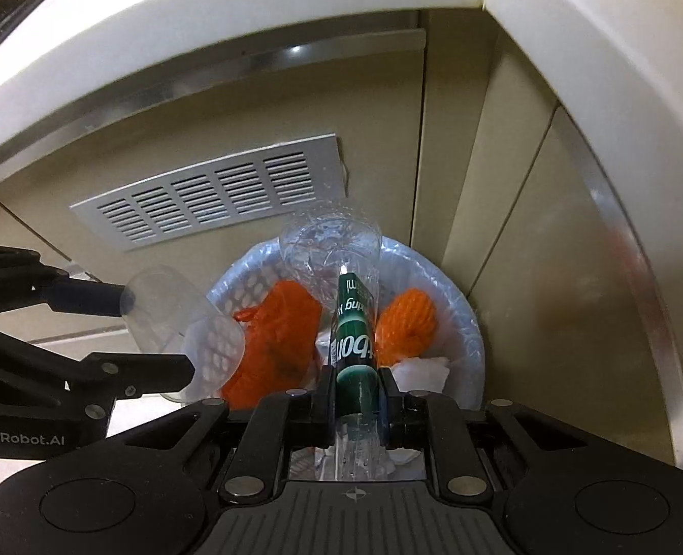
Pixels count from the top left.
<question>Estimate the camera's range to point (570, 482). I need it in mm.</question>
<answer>51 mm</answer>
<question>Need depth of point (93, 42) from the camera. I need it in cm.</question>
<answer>12.0 cm</answer>
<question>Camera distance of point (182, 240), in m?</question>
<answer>0.313 m</answer>
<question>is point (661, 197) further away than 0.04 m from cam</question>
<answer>Yep</answer>
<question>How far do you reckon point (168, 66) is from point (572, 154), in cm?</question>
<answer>20.0 cm</answer>
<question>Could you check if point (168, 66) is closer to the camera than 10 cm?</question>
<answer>Nope</answer>
